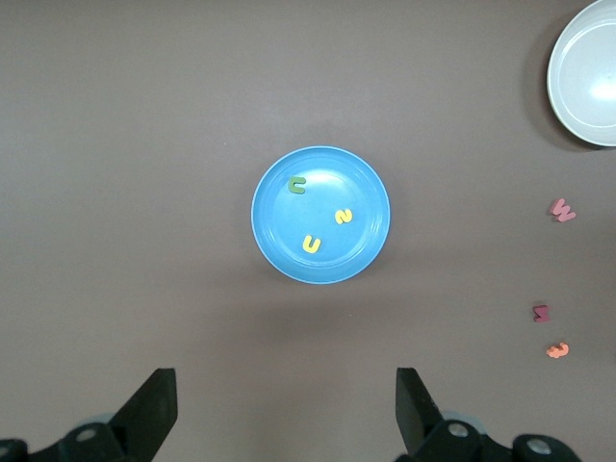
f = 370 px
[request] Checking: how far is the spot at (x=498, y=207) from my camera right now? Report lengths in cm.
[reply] Around 55.2 cm
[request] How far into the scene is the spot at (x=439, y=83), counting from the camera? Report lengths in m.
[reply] Around 0.527 m
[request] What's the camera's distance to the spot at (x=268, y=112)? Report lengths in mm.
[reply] Around 533 mm
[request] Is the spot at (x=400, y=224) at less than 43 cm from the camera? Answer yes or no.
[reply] No
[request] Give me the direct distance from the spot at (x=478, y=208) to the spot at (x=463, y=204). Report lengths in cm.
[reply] Around 2.4 cm
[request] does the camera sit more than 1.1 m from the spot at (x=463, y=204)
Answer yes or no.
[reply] No
